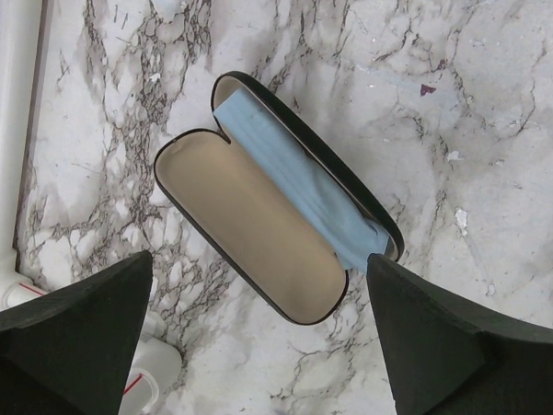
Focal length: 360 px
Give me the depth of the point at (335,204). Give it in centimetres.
22.4 cm.
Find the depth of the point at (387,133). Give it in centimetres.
24.3 cm.
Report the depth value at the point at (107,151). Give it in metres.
0.301 m.
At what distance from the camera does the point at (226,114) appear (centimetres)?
22.6 cm.
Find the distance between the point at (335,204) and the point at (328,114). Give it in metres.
0.068 m.
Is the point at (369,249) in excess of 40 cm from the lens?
No.
